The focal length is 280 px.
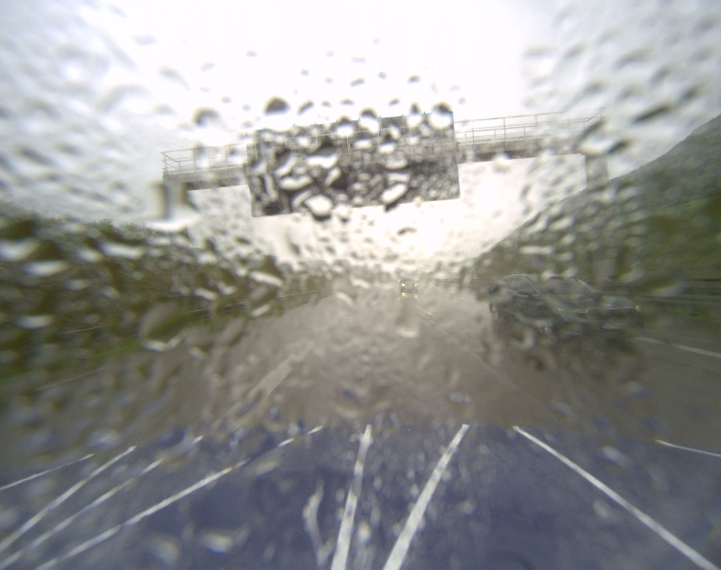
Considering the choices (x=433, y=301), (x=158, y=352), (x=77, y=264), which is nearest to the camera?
(x=158, y=352)

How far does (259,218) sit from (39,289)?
8.35 meters

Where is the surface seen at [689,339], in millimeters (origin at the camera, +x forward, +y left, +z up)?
(8718, -10557, -1750)

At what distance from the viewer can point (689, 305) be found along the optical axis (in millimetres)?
8791

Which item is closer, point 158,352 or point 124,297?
point 158,352

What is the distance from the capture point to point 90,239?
1564 centimetres

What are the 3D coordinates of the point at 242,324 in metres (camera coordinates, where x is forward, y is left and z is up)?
(11.52, 4.65, -1.56)

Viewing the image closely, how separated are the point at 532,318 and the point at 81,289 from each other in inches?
639

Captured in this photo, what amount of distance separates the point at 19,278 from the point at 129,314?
10.5 feet

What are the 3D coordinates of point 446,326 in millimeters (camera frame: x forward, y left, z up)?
(9678, -2991, -1405)

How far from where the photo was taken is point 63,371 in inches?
240

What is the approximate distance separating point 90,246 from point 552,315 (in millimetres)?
21421

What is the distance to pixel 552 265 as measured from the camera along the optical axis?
57.7m

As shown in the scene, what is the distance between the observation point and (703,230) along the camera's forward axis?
1377 inches

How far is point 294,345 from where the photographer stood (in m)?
7.58

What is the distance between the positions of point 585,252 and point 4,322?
6448cm

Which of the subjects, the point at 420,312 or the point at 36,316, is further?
the point at 420,312

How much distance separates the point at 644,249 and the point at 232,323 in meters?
55.1

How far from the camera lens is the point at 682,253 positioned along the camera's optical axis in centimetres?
3290

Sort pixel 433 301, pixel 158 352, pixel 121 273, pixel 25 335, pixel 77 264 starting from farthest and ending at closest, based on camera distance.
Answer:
pixel 433 301, pixel 121 273, pixel 77 264, pixel 25 335, pixel 158 352

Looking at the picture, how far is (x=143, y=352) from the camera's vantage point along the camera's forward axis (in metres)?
7.44

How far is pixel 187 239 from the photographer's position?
15.1m

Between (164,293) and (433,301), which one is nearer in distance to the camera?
(164,293)
